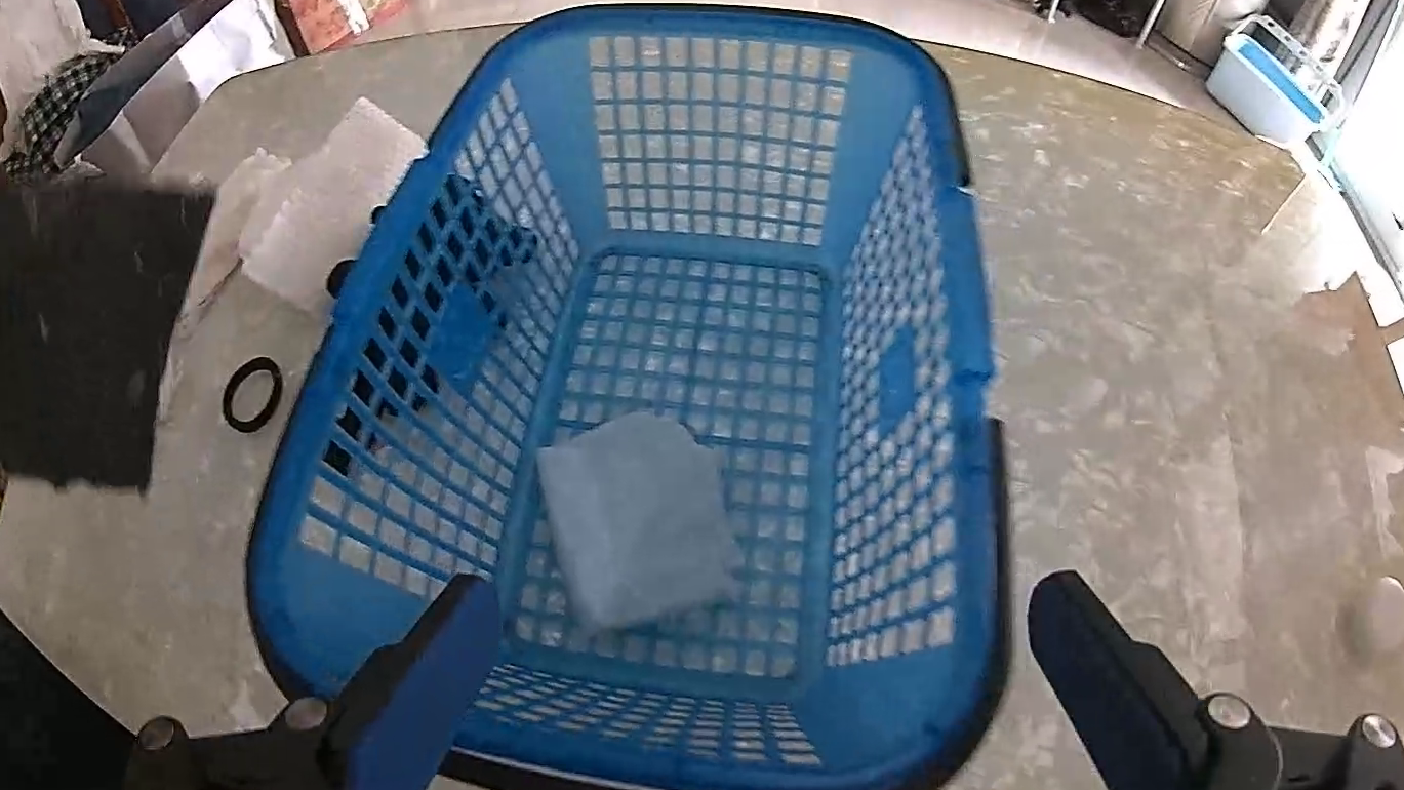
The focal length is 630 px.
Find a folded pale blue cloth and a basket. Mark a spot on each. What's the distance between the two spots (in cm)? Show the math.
Folded pale blue cloth: pixel (636, 519), depth ≈ 25.7 cm
Basket: pixel (662, 78), depth ≈ 25.2 cm
Difference in the image plane ≈ 19.2 cm
Depth difference = 25.7 - 25.2 = 0.5 cm
Total distance = √(difference in the image plane² + depth difference²) = √(19.2² + 0.5²) = 19.2 cm
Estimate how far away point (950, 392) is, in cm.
16.0
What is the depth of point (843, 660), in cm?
21.5
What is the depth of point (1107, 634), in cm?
8.2
